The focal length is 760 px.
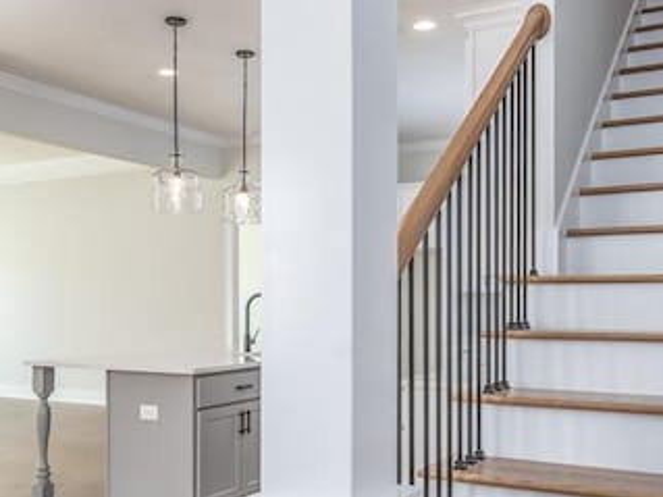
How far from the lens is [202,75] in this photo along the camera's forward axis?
584 cm

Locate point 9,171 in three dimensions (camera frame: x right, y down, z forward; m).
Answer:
(-4.06, -0.96, 9.64)

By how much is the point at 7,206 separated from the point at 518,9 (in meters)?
8.08

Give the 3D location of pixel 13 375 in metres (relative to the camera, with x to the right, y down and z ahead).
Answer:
(-4.03, 1.61, 9.47)

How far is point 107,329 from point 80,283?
2.31 feet

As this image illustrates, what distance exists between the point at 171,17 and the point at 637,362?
3.50m

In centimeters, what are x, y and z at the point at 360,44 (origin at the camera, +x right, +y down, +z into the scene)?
(5, -37, 143)

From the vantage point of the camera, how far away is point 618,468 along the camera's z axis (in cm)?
203

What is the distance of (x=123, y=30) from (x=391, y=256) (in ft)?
12.6

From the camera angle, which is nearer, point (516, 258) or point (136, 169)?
point (516, 258)

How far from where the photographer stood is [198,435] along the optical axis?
3.91 metres

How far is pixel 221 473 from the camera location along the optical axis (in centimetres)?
405

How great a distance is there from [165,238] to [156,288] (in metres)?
0.57

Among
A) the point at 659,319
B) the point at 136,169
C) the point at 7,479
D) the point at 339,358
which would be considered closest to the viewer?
the point at 339,358

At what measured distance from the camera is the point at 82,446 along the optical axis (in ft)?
20.4

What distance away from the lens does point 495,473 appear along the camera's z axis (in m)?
1.99

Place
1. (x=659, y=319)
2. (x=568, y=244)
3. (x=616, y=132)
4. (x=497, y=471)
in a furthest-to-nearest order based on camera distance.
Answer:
1. (x=616, y=132)
2. (x=568, y=244)
3. (x=659, y=319)
4. (x=497, y=471)

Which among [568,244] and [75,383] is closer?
[568,244]

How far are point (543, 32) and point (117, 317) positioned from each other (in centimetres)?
691

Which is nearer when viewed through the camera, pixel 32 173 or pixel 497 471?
pixel 497 471

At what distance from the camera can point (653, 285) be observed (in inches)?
99.3

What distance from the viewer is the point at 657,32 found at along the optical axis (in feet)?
14.8

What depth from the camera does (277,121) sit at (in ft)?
4.81
